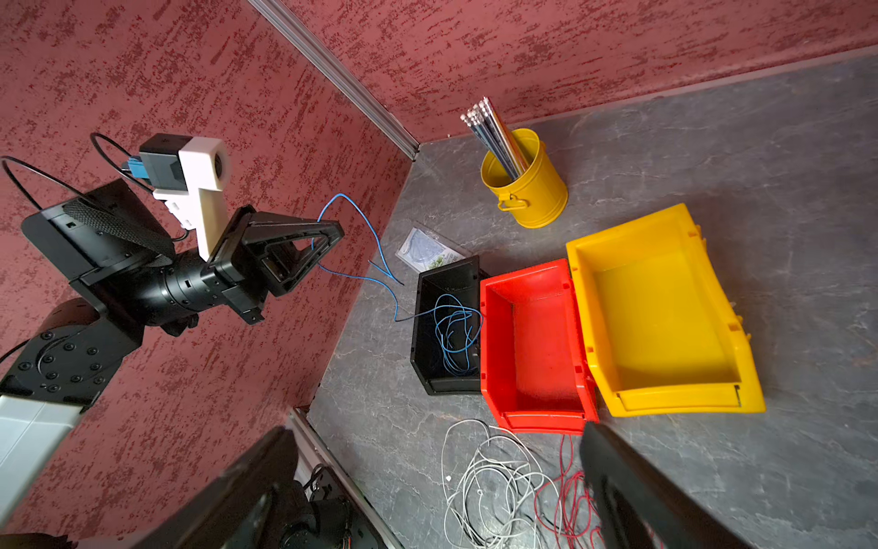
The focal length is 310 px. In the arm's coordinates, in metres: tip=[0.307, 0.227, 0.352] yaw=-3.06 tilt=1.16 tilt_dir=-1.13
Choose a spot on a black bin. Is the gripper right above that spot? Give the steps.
Black bin: pixel (455, 279)
Going straight down, the gripper lands at: (644, 471)
Error right in the image ≈ -0.188 m
Error up in the image ≈ 0.258 m
Image right, in the arm's axes = (cos(yaw), sin(yaw)) = (cos(-3.06), sin(-3.06)) = (-0.997, -0.082)
Image up, in the arm's axes = (-sin(yaw), cos(yaw)) = (0.082, -0.997)
Move = error right · image right + error up · image up = -0.188 · (-0.997, -0.082) + 0.258 · (0.082, -0.997) = (0.209, -0.242) m
New position = tip + move = (0.307, 0.227) + (0.209, -0.242) = (0.516, -0.015) m
Distance to move = √(0.209² + (-0.242)²) = 0.320 m
Lined up (within 0.02 m)? 0.320 ≥ 0.02, so no
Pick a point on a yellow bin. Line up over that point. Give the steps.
Yellow bin: pixel (532, 197)
Going straight down, the gripper lands at: (644, 471)
Error right in the image ≈ -0.028 m
Error up in the image ≈ 0.314 m
Image right, in the arm's axes = (cos(yaw), sin(yaw)) = (cos(-3.06), sin(-3.06)) = (-0.997, -0.082)
Image up, in the arm's axes = (-sin(yaw), cos(yaw)) = (0.082, -0.997)
Move = error right · image right + error up · image up = -0.028 · (-0.997, -0.082) + 0.314 · (0.082, -0.997) = (0.054, -0.311) m
New position = tip + move = (0.307, 0.227) + (0.054, -0.311) = (0.361, -0.084) m
Distance to move = √(0.054² + (-0.311)²) = 0.316 m
Lined up already (within 0.02 m)? 0.316 ≥ 0.02, so no
